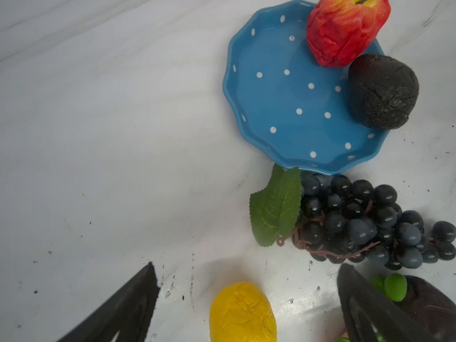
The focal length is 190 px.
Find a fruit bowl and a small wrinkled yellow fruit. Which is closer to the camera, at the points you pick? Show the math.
Fruit bowl: at (285, 95), depth ≈ 21.7 cm
Small wrinkled yellow fruit: at (242, 319), depth ≈ 14.9 cm
Comparison: 14.9 < 21.7
Closer to the camera: small wrinkled yellow fruit
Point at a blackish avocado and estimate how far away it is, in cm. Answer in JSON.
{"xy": [382, 87], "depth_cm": 17.0}
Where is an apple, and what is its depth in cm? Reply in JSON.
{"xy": [344, 23], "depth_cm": 17.0}
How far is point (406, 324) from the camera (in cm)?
6.0
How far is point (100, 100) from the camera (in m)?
0.207
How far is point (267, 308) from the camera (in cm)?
15.7
